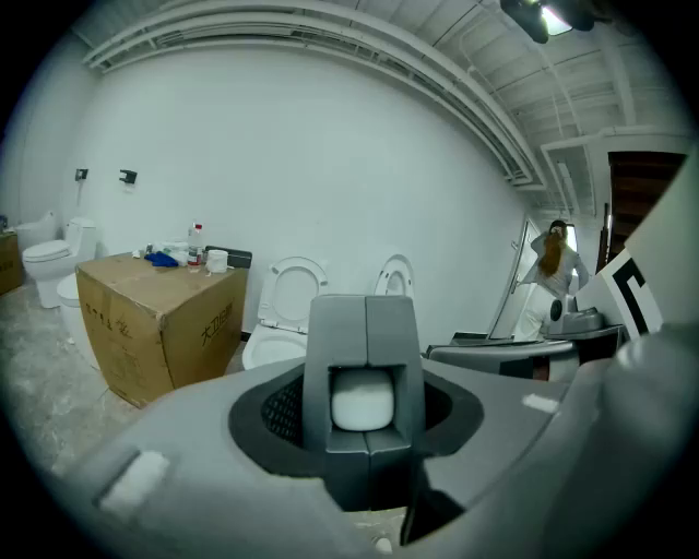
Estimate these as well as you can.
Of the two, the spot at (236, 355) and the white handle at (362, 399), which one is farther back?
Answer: I'd go with the spot at (236, 355).
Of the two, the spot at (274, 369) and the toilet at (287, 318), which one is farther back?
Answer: I'd go with the toilet at (287, 318).
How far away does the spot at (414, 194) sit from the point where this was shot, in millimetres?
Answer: The camera is 1228 mm from the spot at (414, 194).
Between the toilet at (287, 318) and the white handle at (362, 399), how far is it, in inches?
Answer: Somewhere around 34.5 in.
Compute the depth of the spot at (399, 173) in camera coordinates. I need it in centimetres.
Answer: 115.5 cm, roughly.
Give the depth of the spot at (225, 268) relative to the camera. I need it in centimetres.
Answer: I'd estimate 74.5 cm.
